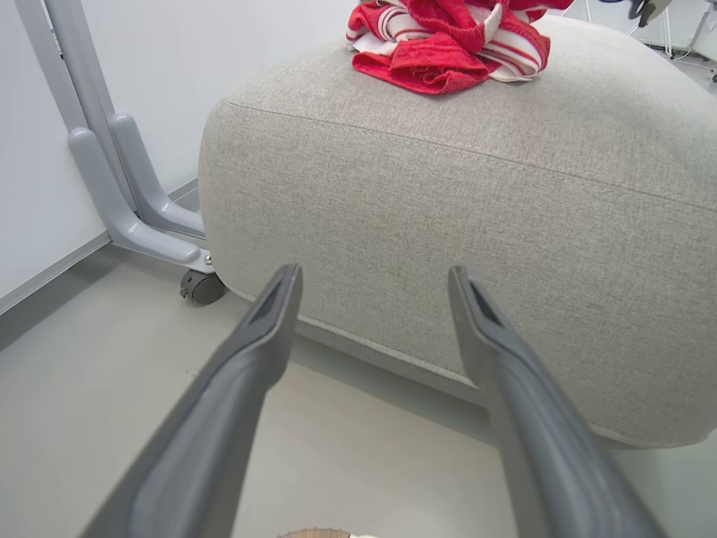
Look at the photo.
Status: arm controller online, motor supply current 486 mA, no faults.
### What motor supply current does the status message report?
486 mA

### how far the clothing at 447,44 from the surface at 273,305
In cm, please. Reply in plain English.
About 29.2 cm apart.

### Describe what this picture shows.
A gripper's two gray fingers point toward a light gray upholstered seat with crumpled red and white fabric on top, next to white panels on a wheeled frame.

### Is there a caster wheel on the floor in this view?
Yes, a dark one

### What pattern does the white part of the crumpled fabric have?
Red stripes

### quick q: the clothing at 447,44 under 43 cm from the cam? Return a boolean.
true

### Work out how far the surface at 38,208 is from the camera's viewpoint. In cm, please. Reply in plain English.
47.7 cm or so.

